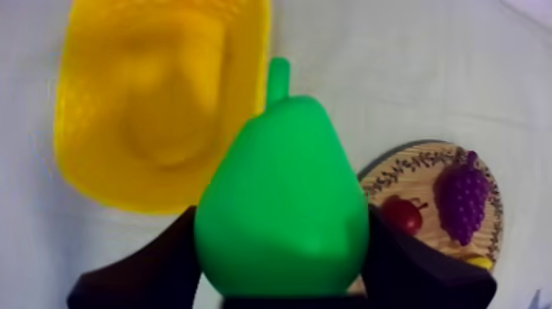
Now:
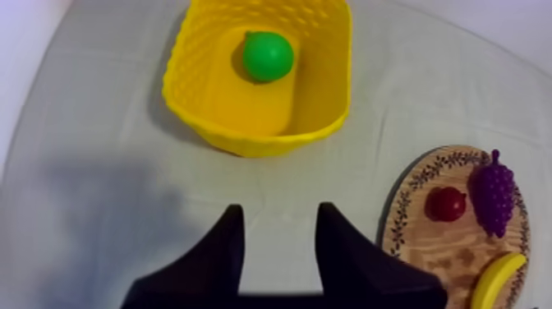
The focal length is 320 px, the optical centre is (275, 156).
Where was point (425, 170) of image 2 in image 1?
[379, 178]
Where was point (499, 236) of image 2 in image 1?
[463, 244]
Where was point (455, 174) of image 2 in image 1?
[419, 178]
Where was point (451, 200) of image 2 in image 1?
[405, 218]
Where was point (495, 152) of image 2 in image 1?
[471, 154]
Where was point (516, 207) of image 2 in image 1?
[490, 207]
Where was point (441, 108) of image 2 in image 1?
[411, 93]
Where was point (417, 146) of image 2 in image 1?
[375, 145]
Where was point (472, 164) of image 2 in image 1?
[443, 164]
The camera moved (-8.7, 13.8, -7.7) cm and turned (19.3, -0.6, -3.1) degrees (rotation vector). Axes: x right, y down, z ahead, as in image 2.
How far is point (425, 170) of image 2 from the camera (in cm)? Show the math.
In image 1: (379, 178)
Lens distortion: too large to triangulate
Depth ≈ 42.5 cm
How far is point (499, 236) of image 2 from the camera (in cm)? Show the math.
In image 1: (463, 244)
Lens distortion: too large to triangulate
Depth ≈ 39.7 cm
